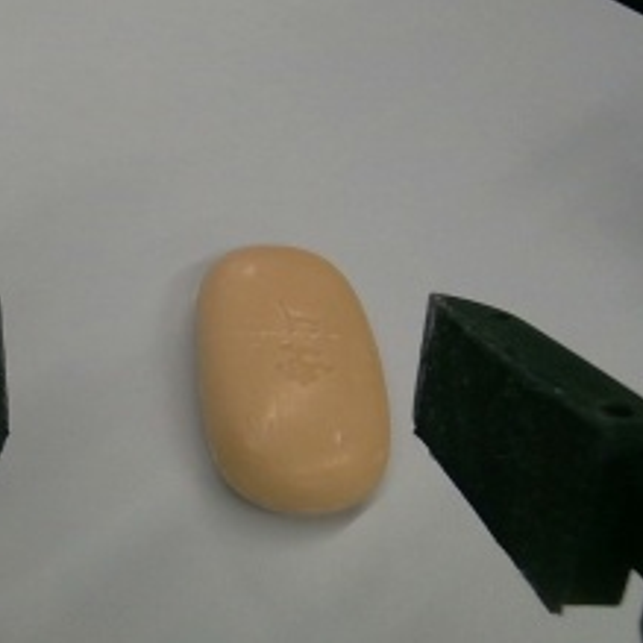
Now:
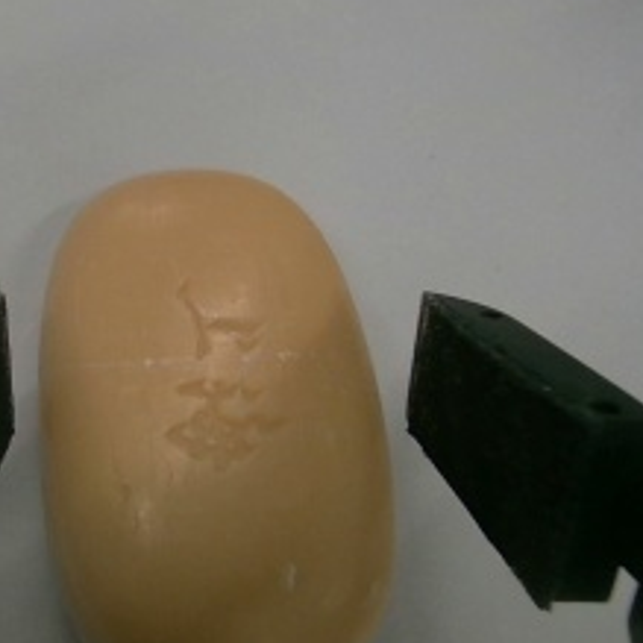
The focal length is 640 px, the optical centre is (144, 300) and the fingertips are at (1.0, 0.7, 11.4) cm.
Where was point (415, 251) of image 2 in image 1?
[414, 296]
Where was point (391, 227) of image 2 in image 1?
[397, 285]
